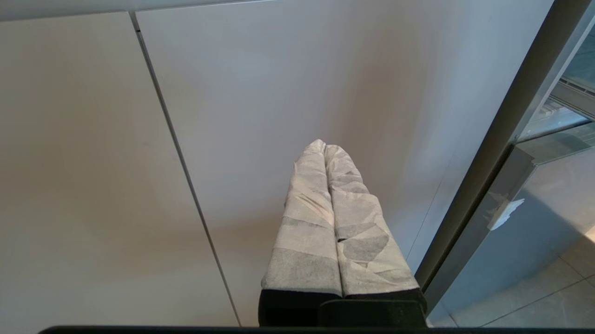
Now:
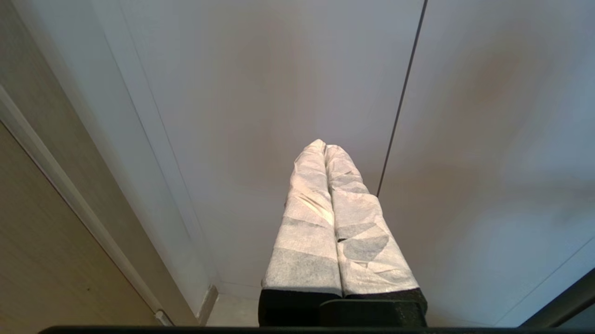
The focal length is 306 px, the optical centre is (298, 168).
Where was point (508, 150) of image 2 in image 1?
[419, 158]
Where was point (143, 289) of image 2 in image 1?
out of view
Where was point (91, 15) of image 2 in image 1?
out of view
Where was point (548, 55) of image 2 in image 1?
[437, 64]
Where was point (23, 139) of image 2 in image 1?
out of view
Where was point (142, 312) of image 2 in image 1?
out of view
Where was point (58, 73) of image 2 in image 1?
out of view
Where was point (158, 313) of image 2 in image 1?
out of view
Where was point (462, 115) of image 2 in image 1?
[367, 131]
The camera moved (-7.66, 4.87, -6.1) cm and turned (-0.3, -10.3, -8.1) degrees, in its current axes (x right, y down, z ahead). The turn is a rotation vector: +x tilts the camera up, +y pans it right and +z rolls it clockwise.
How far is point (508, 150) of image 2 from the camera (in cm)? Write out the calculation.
Same point in image 1: (419, 158)
Lens distortion: small
Corrected for the turn = (419, 158) rotated by (0.3, 10.3, 8.1) degrees = (488, 178)
Disparity in y = 178 - 150 = 28 px
Pixels from centre = 178 - 168 = 10 px
Depth = (focal length * move down - pixels from centre * move ahead) / disparity = (306 * 4.87 - 10 * (-6.1)) / 28 = (1490.22 - (-61)) / 28 = 1551.22 / 28 = 55.4 cm
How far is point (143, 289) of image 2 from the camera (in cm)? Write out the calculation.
Same point in image 1: out of view, so can't triangulate
Depth by eye ≈ 68.9 cm
